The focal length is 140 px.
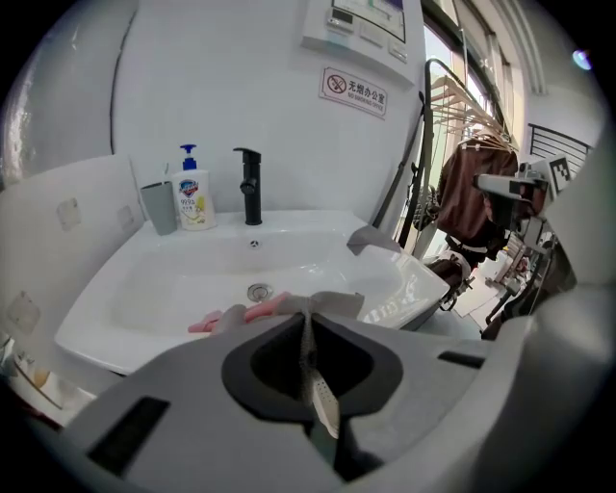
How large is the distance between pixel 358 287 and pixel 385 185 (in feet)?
1.46

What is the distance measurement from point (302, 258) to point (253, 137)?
37.7 cm

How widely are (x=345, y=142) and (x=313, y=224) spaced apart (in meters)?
0.30

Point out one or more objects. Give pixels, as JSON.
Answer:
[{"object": "pink towel", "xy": [253, 313]}]

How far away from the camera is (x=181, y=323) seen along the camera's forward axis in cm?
23.2

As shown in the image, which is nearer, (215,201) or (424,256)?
(215,201)

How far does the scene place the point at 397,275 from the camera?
25.7cm

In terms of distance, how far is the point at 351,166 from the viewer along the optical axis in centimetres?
46.4

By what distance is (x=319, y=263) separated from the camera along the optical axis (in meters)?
0.42

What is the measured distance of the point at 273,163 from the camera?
0.40 meters

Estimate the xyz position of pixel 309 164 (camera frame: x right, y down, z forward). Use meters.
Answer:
(0.010, -0.253, 0.428)

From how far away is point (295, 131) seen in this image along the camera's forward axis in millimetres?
367

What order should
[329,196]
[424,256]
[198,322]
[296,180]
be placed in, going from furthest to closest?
[424,256], [329,196], [296,180], [198,322]

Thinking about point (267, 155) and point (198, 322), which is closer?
point (198, 322)

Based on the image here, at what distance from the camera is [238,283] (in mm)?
347

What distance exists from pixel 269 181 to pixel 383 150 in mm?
440

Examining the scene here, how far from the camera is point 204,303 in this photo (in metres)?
0.28

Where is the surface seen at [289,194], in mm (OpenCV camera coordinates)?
(-56, -163, 459)
